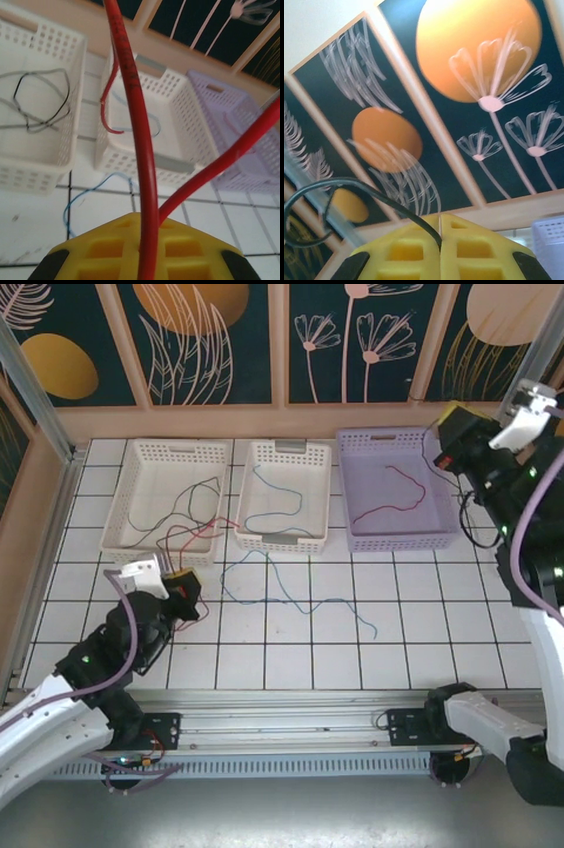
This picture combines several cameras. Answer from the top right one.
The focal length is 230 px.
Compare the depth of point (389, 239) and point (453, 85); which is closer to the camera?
point (389, 239)
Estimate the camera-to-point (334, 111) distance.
71.2cm
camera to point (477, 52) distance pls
50.0cm
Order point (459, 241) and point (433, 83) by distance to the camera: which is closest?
point (459, 241)
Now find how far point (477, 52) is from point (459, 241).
49.6cm
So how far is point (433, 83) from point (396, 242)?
52.6cm
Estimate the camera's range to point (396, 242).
7.0cm
